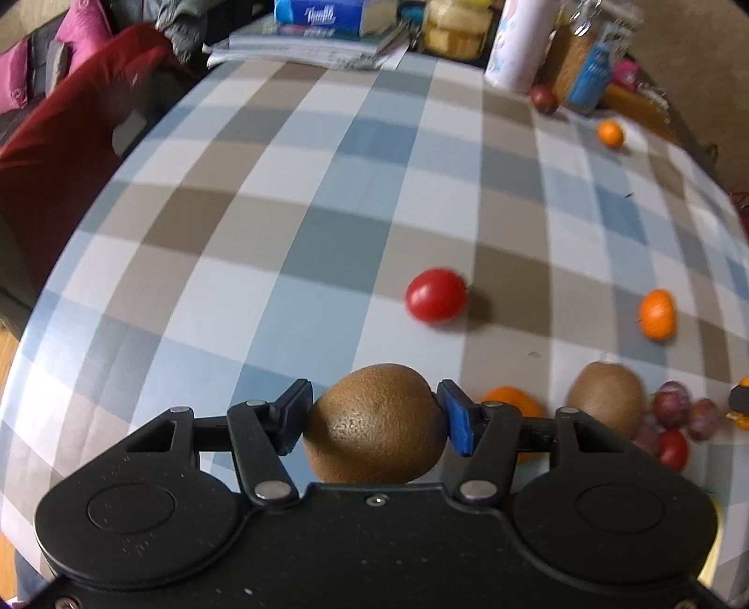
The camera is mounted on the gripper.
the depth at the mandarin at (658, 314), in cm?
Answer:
Around 20.7 cm
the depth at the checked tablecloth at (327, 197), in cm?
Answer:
Around 26.1 cm
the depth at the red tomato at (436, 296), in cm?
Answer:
Around 19.8 cm
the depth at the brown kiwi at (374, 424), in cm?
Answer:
Around 11.6 cm
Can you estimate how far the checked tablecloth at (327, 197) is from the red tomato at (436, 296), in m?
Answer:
Around 0.124 m
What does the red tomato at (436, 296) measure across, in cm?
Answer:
Around 3.9 cm
